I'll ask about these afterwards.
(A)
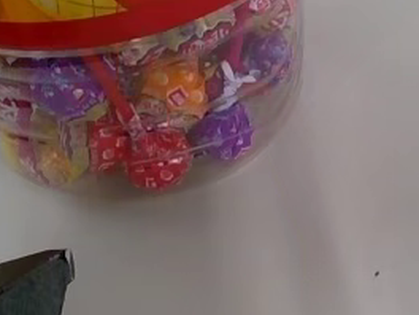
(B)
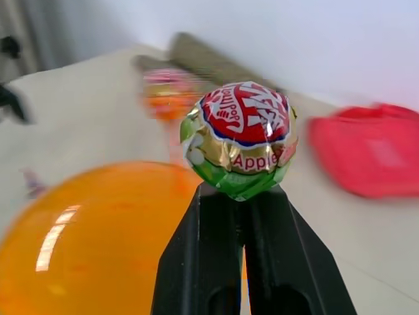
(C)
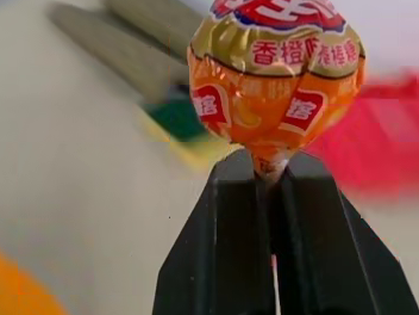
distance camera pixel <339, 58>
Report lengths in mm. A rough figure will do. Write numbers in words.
seventy-five millimetres
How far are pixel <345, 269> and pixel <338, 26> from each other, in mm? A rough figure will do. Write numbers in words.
forty-one millimetres
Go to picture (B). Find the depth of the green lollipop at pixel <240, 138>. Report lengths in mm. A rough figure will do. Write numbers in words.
sixty-eight millimetres
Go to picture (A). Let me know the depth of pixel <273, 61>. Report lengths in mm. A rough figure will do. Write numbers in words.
two hundred thirteen millimetres
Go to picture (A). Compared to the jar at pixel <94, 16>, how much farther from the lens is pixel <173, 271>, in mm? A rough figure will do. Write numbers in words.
forty-four millimetres
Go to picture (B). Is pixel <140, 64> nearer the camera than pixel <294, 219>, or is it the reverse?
pixel <294, 219>
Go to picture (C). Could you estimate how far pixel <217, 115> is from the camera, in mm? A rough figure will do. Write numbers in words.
eighty-one millimetres
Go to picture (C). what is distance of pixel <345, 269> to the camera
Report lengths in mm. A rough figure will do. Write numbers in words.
sixty-four millimetres
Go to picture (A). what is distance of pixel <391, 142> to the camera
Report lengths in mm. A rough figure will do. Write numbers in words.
two hundred thirty-one millimetres
